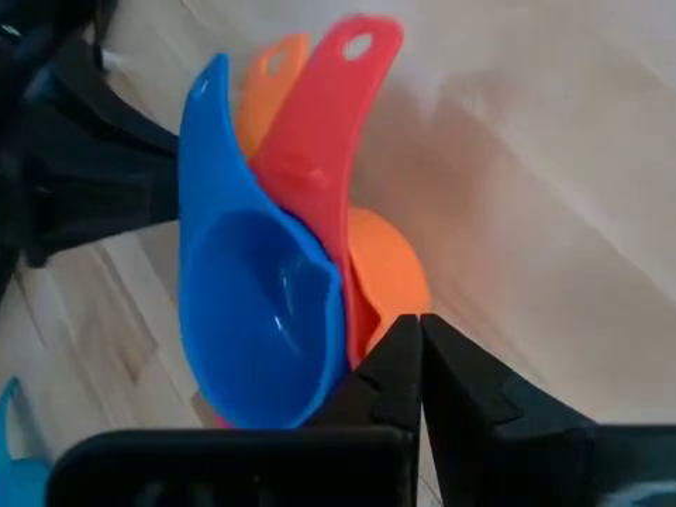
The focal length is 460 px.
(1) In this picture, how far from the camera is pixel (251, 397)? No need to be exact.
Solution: roughly 6 inches
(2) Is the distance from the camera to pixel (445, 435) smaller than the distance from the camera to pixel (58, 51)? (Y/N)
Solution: Y
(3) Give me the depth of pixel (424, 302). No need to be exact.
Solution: roughly 6 inches
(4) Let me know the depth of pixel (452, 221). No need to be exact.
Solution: roughly 7 inches
